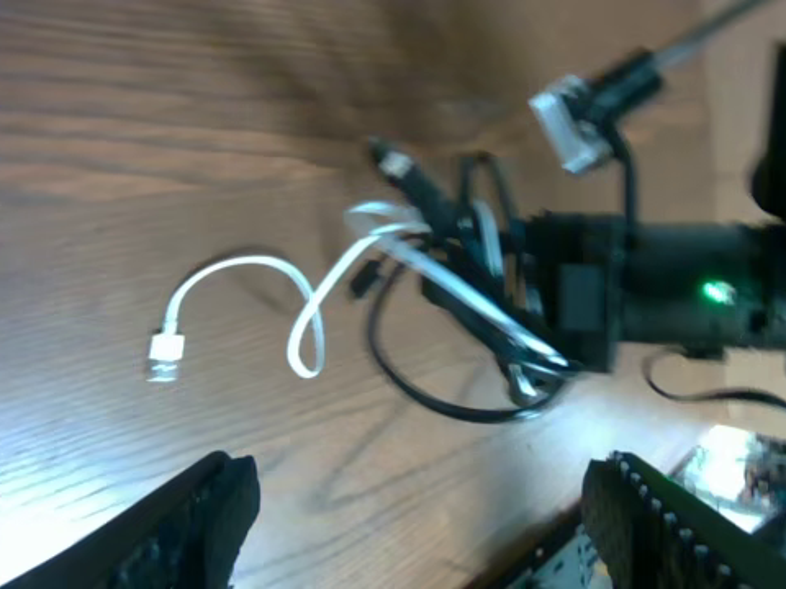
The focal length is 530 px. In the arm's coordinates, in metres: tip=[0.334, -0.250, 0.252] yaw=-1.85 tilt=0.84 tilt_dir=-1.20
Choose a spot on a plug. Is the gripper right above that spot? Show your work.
Plug: pixel (167, 342)
Where the gripper would land: (106, 358)
Offset right in the picture ~ 0.032 m
Offset up in the picture ~ 0.007 m
Picture right, in the arm's axes = (cos(yaw), sin(yaw)) = (cos(-1.85), sin(-1.85)) = (-0.276, -0.961)
Picture up, in the arm's axes = (-sin(yaw), cos(yaw)) = (0.961, -0.276)
Move = offset right * picture right + offset up * picture up = 0.032 * (-0.276, -0.961) + 0.007 * (0.961, -0.276) = (-0.002, -0.033) m
New position = tip + move = (0.334, -0.250) + (-0.002, -0.033) = (0.332, -0.283) m
Length of the move = sqrt((-0.002)**2 + (-0.033)**2) = 0.033 m
Lined up (within 0.02 m)? 0.033 >= 0.02, so no
